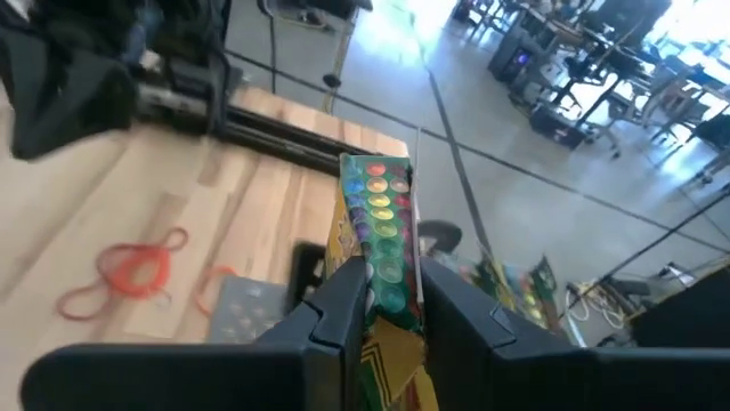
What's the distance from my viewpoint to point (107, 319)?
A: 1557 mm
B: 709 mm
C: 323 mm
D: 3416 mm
C: 323 mm
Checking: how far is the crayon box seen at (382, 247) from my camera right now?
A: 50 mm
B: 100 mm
B: 100 mm
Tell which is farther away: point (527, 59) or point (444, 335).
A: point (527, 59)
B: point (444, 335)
A: point (527, 59)
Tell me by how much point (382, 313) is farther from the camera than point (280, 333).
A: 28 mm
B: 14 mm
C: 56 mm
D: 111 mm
A: 28 mm
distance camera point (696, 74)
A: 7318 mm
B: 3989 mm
B: 3989 mm
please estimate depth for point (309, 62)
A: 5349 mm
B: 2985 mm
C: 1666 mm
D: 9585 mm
B: 2985 mm
